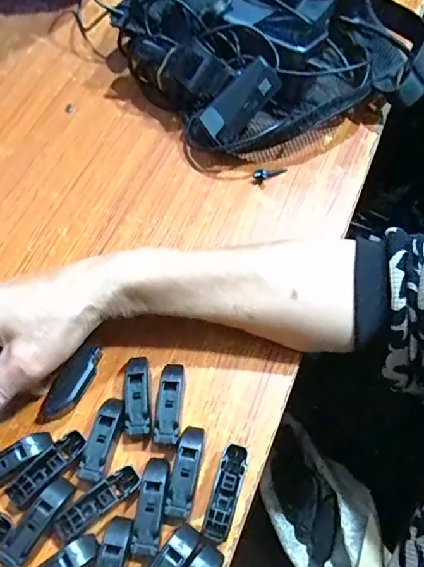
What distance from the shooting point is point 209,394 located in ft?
1.08

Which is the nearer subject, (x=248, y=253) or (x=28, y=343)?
(x=28, y=343)

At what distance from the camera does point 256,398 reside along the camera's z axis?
32.8 cm

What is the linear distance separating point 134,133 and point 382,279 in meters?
0.27

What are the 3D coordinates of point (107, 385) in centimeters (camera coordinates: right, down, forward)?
(-7.5, 7.3, 33.8)

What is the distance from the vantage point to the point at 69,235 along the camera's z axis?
0.40 metres

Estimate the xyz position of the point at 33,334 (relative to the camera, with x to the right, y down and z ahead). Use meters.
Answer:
(-0.106, 0.030, 0.282)

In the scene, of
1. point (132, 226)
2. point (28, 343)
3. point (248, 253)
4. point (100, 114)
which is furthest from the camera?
point (100, 114)

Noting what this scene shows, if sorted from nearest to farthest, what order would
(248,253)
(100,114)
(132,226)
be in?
1. (248,253)
2. (132,226)
3. (100,114)

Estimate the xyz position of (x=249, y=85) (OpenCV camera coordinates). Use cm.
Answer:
(3.2, -16.5, 40.4)

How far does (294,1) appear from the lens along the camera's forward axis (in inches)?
17.57

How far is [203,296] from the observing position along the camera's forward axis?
313 millimetres

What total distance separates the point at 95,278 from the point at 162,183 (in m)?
0.15

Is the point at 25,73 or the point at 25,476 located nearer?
the point at 25,476

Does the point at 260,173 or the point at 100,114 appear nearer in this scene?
the point at 260,173

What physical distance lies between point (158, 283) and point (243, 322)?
0.06 meters

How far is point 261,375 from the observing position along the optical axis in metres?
0.34

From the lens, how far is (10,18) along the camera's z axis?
547 millimetres

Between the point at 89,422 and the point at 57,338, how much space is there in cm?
7.4

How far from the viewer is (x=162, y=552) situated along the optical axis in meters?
0.28

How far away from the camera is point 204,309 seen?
31.8 cm

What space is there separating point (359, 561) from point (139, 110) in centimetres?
43.5

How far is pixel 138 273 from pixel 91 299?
0.03 metres
